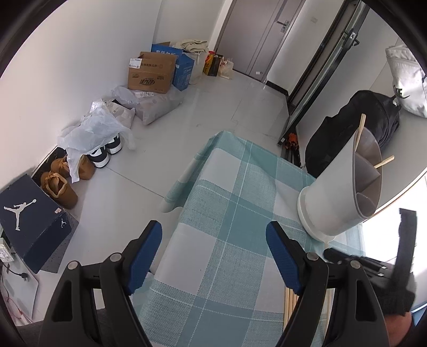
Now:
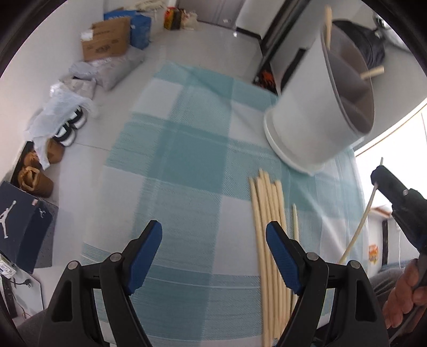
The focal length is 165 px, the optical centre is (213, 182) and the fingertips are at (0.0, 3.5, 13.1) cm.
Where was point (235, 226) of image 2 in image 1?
[273, 279]
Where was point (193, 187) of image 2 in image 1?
[248, 249]
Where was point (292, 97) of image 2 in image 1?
[323, 187]
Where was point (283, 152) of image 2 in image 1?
[309, 226]
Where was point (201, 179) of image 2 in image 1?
[254, 244]
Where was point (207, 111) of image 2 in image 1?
[259, 189]
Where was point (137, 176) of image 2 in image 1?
[210, 237]
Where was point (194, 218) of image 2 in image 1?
[247, 272]
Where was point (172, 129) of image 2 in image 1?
[235, 202]
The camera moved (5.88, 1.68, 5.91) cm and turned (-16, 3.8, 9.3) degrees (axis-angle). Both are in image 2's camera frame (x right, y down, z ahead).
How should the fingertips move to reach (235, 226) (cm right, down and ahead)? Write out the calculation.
In image 1: (273, 279)
Lens distortion: too large to triangulate
Estimated depth ≈ 14.9 cm
Right of the camera ≈ 2.1 cm
Down from the camera ≈ 4.1 cm
From the fingertips = (right, down, depth) - fingertips = (2.1, 4.1, 14.9) - (0.0, 3.5, 13.1) = (2.1, 0.6, 1.8) cm
Between the fingers? no
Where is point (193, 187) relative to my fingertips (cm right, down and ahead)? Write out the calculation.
In image 1: (248, 249)
Lens distortion: too large to triangulate
Estimated depth ≈ 15.2 cm
Right of the camera = (x - centre x) * depth / focal length = (193 - 213) * 15.2 / 165 = -1.8 cm
Down from the camera = (y - centre y) * depth / focal length = (187 - 182) * 15.2 / 165 = 0.5 cm
From the fingertips = (right, down, depth) - fingertips = (-1.8, 0.5, 15.2) - (0.0, 3.5, 13.1) = (-1.8, -3.0, 2.1) cm
Between the fingers? no
